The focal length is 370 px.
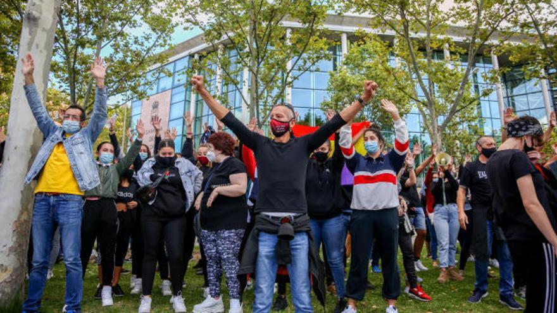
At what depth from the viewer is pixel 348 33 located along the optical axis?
3547 centimetres

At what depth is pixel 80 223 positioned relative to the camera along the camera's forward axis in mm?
4277

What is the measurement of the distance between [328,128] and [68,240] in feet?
10.3

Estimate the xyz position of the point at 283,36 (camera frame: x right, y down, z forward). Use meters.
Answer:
(0.19, -4.77, 14.82)

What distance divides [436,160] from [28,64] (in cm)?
743

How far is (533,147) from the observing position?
3.60 meters

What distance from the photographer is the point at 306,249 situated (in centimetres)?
324

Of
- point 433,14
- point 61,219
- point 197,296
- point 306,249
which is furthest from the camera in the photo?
point 433,14

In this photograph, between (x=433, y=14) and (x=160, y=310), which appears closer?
(x=160, y=310)

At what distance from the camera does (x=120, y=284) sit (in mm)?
6656

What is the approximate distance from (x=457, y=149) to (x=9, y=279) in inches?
1172

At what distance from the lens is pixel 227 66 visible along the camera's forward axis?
14.1 meters

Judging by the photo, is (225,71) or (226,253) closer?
(226,253)

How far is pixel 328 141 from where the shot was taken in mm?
5754

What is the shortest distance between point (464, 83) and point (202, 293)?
11.3 metres

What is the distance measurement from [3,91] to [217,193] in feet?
43.5

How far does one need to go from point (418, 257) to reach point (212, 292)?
16.6ft

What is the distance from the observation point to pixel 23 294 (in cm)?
439

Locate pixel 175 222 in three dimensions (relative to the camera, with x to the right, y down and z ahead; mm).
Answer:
(-1440, 916, 5176)

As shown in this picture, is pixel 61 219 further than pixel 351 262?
No

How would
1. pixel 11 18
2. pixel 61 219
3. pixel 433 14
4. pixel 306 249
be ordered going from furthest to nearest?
pixel 433 14 > pixel 11 18 > pixel 61 219 > pixel 306 249

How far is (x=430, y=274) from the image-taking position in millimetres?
7949

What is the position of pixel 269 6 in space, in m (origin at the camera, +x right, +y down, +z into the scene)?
(-0.30, -4.91, 12.16)
